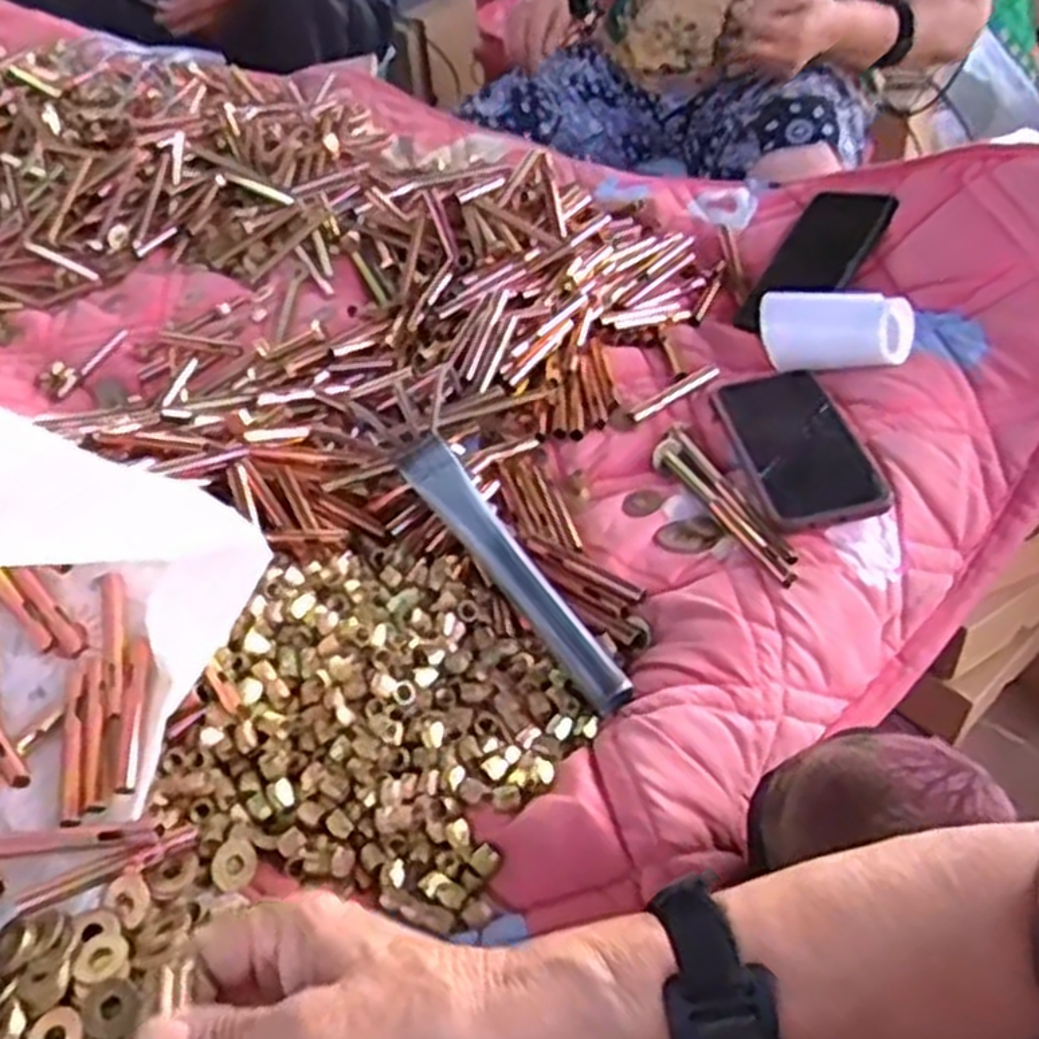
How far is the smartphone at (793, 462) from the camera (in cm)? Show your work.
Opposite edges: (759, 377), (843, 522)
True size parallel to the image plane ≈ 11.3 cm
Size in the image = √((843 - 759)² + (522 - 377)²) = 168 px
Focal length ≈ 1010 px
Distance = focal length × true size / size in the image = 1010 × 11.3 / 168 = 67.9 cm
